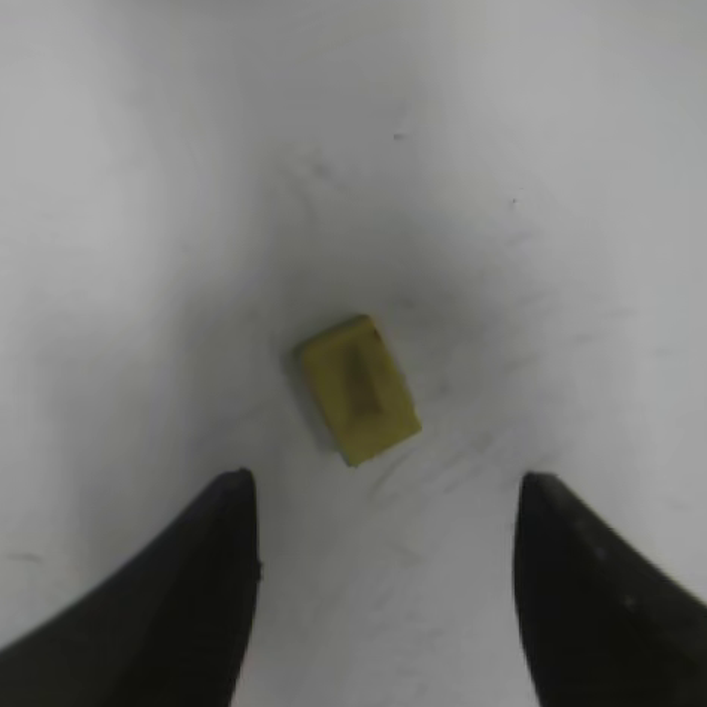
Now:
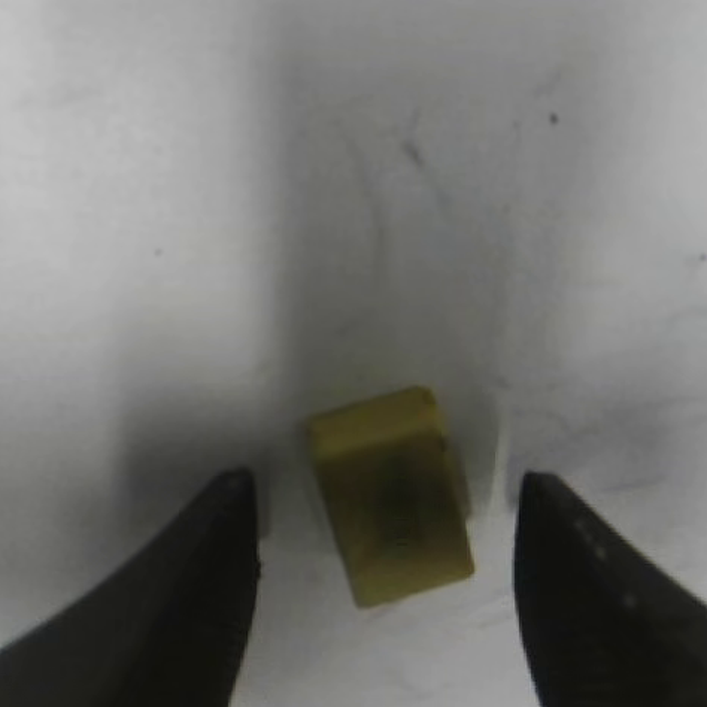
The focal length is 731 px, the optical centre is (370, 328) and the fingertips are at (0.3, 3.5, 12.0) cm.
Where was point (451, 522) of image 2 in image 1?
[397, 392]
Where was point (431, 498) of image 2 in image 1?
[380, 376]
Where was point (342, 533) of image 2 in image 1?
[327, 413]
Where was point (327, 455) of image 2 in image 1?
[308, 360]
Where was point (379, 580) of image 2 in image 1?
[358, 443]
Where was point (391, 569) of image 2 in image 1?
[365, 433]
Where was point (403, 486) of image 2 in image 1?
[359, 370]
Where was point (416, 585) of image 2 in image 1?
[385, 442]
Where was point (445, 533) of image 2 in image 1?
[395, 401]
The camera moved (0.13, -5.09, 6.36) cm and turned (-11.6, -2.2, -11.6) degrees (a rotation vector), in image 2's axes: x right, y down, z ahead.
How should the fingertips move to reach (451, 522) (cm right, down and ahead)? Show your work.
Match in image 1: (397, 392)
Lens distortion: small
With the camera's turn undone = (397, 392) rotated by (11.6, 2.2, 11.6) degrees = (427, 251)
Parallax in y = 251 − 522 = -271 px
Pixels from centre = 251 − 328 = -77 px
Depth = (focal length × move down − pixels from centre × move ahead) ÷ parallax = (731 × (-5.09) − (-77) × 6.36) ÷ (-271) = (-3720.79 − (-489.72)) ÷ (-271) = -3231.07 ÷ (-271) = 11.9 cm
Right of the camera = (x − centre x) × depth ÷ focal length = (451 − 370) × 11.9 ÷ 731 = 1.3 cm
Down from the camera = (y − centre y) × depth ÷ focal length = (522 − 328) × 11.9 ÷ 731 = 3.2 cm
Offset = (right, down, depth) − fingertips = (1.3, 3.2, 11.9) − (0.3, 3.5, 12.0) = (1.0, -0.3, -0.1) cm
If I closed now, would that point be between the fingertips? yes
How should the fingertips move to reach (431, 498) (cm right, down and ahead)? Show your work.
Match in image 1: (380, 376)
Lens distortion: small
With the camera's turn undone = (380, 376) rotated by (11.6, 2.2, 11.6) degrees = (413, 232)
Parallax in y = 232 − 498 = -266 px
Pixels from centre = 232 − 328 = -96 px
Depth = (focal length × move down − pixels from centre × move ahead) ÷ parallax = (731 × (-5.09) − (-96) × 6.36) ÷ (-266) = (-3720.79 − (-610.56)) ÷ (-266) = -3110.23 ÷ (-266) = 11.7 cm
Right of the camera = (x − centre x) × depth ÷ focal length = (431 − 370) × 11.7 ÷ 731 = 1.0 cm
Down from the camera = (y − centre y) × depth ÷ focal length = (498 − 328) × 11.7 ÷ 731 = 2.7 cm
Offset = (right, down, depth) − fingertips = (1.0, 2.7, 11.7) − (0.3, 3.5, 12.0) = (0.7, -0.8, -0.3) cm
If I closed now, would that point be between the fingertips? yes
